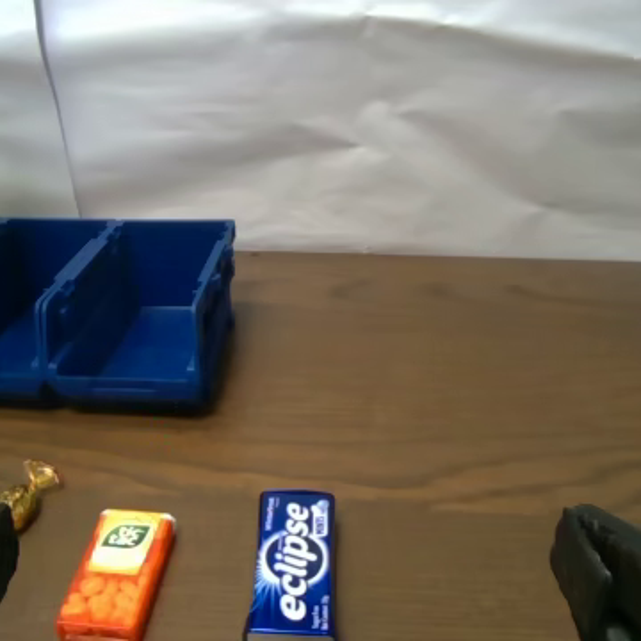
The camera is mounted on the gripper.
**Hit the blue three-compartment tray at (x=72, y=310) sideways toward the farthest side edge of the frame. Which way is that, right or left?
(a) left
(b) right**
(b)

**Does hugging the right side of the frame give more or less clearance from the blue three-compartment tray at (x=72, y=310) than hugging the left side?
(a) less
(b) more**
(b)

